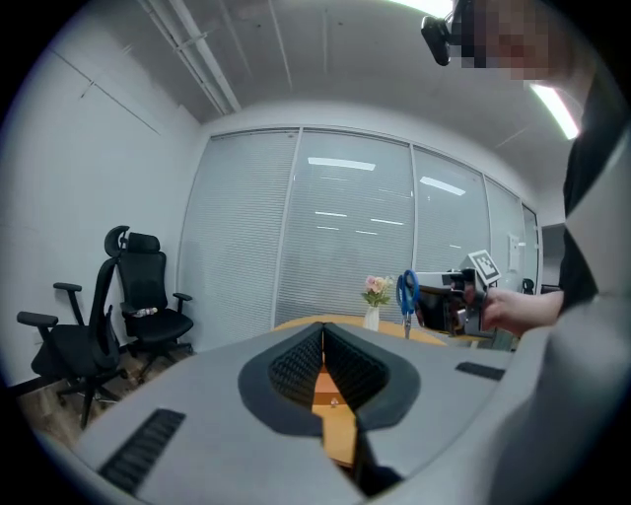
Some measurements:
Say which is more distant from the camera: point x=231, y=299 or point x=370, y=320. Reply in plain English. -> Point x=231, y=299 is further away.
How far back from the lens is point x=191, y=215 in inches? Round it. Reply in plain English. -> It's 47 in away.
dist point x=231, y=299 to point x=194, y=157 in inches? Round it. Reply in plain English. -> approx 63 in
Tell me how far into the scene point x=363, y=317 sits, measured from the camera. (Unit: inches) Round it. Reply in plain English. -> 43 in.
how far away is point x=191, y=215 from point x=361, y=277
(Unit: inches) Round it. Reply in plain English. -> About 66 in.
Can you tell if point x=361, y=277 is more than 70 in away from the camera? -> no
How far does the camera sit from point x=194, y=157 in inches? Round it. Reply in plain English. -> Somewhere near 48 in.
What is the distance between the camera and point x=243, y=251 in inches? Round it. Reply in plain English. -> The depth is 46 in.
